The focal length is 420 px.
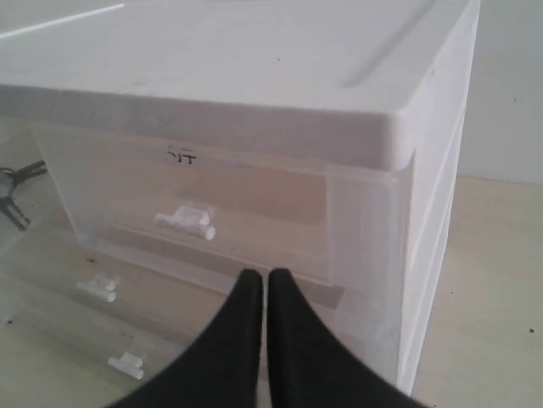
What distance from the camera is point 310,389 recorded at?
0.207 ft

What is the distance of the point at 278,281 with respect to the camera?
0.350 feet

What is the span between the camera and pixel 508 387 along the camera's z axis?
29.2 cm

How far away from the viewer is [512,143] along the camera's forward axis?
48.7 cm

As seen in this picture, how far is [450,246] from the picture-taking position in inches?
16.59

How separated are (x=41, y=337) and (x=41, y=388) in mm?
56

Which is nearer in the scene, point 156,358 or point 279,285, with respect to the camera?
point 279,285

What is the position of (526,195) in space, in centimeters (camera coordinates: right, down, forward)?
(29.3, 1.0, 48.4)

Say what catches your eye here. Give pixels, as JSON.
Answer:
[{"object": "twin half-width drawer", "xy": [185, 223]}]

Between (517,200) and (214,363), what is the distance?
499 millimetres

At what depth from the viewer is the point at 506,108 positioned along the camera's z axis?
0.47 m

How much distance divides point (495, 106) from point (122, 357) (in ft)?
1.50

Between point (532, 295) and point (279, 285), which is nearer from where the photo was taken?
point (279, 285)

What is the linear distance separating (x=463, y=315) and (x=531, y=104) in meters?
0.26

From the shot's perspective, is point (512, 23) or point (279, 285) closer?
point (279, 285)

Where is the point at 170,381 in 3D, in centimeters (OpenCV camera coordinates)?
(-1.5, 3.0, 6.5)

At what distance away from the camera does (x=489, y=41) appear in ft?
1.46

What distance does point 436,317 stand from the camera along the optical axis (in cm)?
35.0
